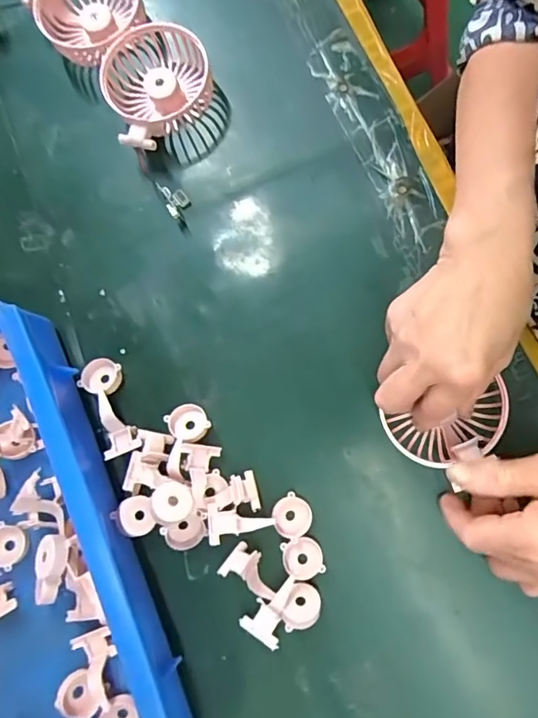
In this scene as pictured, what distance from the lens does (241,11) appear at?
17.56 inches

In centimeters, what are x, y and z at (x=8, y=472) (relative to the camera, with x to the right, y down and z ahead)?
(-19.4, 8.6, 41.4)

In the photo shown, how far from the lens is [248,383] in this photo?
0.403 metres

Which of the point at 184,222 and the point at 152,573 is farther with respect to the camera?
the point at 184,222

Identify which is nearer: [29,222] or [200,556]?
[200,556]

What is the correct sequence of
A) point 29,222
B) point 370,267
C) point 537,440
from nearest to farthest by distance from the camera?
point 537,440 → point 370,267 → point 29,222

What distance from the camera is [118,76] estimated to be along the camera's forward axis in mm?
444

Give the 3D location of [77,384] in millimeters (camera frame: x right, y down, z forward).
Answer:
(-145, 19, 416)

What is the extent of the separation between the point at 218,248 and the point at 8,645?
344 millimetres

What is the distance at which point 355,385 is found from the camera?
0.396 m

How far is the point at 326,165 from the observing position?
1.396 ft

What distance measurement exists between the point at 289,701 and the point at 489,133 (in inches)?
16.60

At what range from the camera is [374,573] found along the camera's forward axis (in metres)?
0.362

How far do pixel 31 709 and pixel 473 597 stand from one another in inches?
13.14

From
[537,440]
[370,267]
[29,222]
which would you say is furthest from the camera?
[29,222]

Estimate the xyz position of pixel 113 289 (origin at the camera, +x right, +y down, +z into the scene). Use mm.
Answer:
(-124, -58, 436)

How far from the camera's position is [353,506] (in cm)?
37.5

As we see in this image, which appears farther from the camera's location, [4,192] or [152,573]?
[4,192]

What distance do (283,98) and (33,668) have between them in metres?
0.495

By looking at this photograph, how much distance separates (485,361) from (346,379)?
0.132 m

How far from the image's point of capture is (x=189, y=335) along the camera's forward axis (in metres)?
0.413

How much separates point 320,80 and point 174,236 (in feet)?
0.609

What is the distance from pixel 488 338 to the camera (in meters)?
0.283
